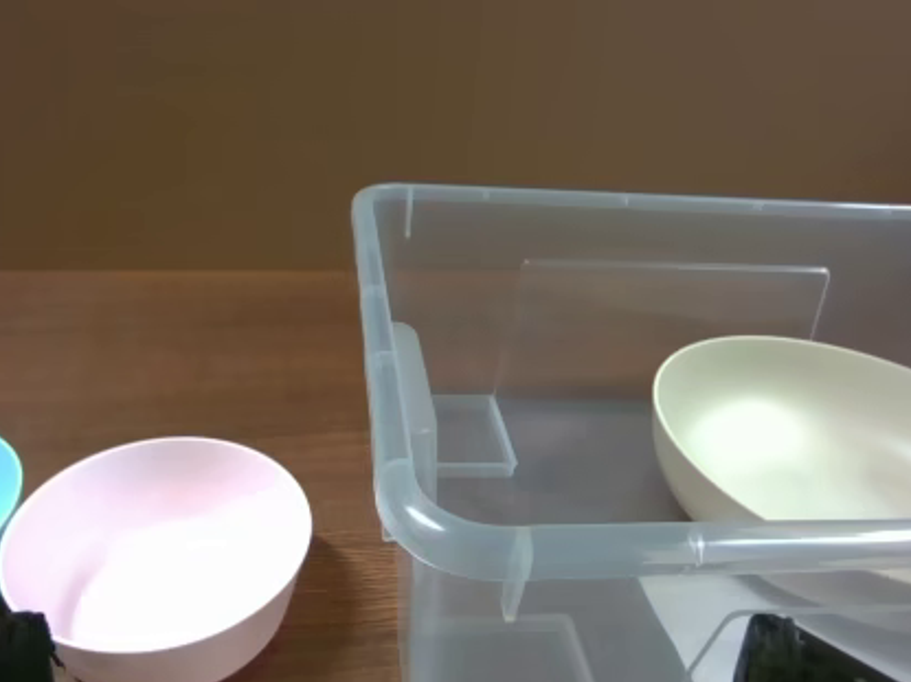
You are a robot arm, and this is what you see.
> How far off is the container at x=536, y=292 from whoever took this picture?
410 millimetres
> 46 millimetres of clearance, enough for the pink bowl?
no
